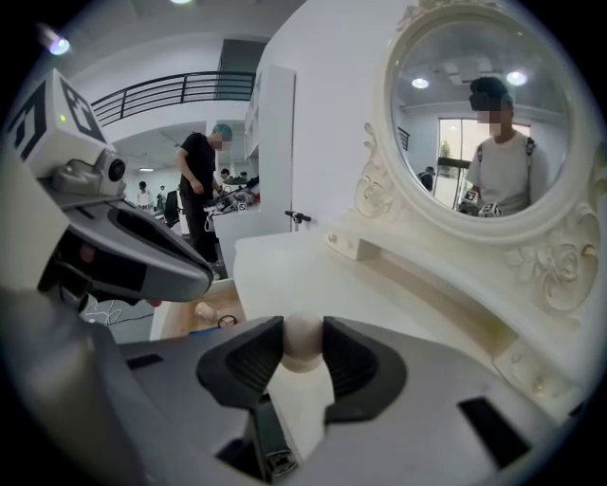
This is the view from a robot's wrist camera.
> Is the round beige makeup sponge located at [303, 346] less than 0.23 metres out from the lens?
Yes.
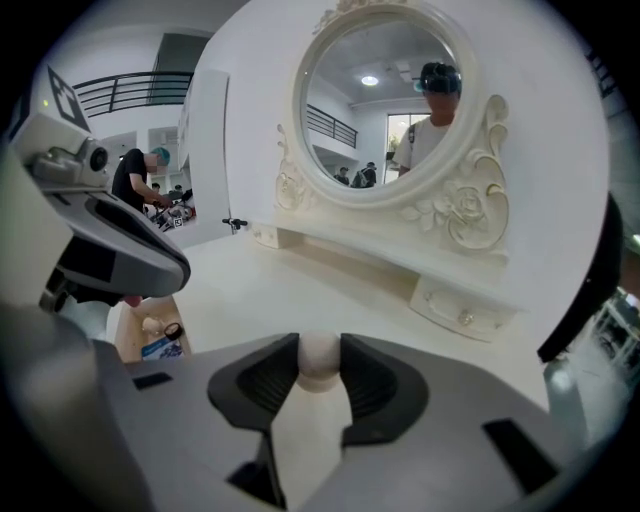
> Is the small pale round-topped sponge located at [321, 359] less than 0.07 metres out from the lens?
No.
